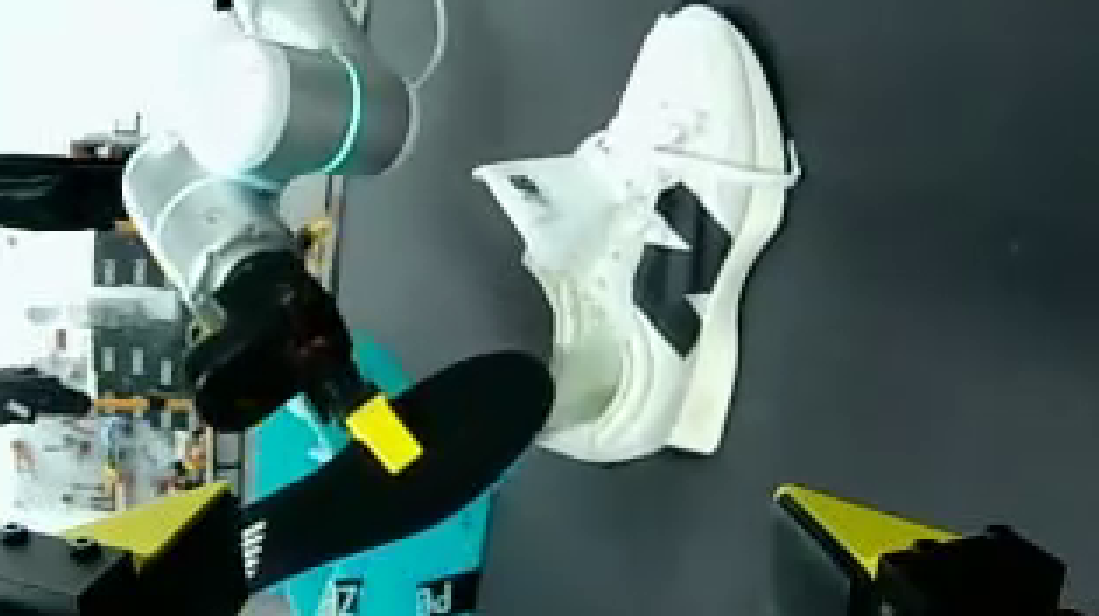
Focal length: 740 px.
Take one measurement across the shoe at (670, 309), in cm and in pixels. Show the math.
True size ≈ 22.6 cm
Opposite edges: (622, 104), (704, 451)
Size in pixels = √((704 − 622)² + (451 − 104)²) = 357 px
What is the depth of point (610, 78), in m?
0.579
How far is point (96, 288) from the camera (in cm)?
276.0
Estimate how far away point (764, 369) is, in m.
0.424
